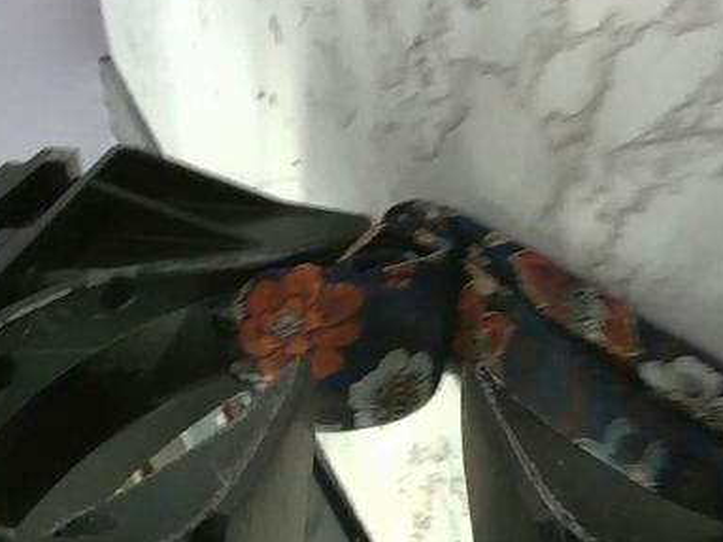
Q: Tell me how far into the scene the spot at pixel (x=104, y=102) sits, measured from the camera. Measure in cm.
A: The camera is 72.4 cm from the spot at pixel (x=104, y=102).
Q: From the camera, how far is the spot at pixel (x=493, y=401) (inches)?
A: Around 4.6 in.
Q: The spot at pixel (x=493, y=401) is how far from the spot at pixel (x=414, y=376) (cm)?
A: Somewhere around 6.4 cm.
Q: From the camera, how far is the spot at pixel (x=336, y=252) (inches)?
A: That's 7.8 in.
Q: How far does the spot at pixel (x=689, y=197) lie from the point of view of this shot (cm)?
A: The depth is 12.2 cm.
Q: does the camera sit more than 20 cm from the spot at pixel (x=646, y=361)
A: No
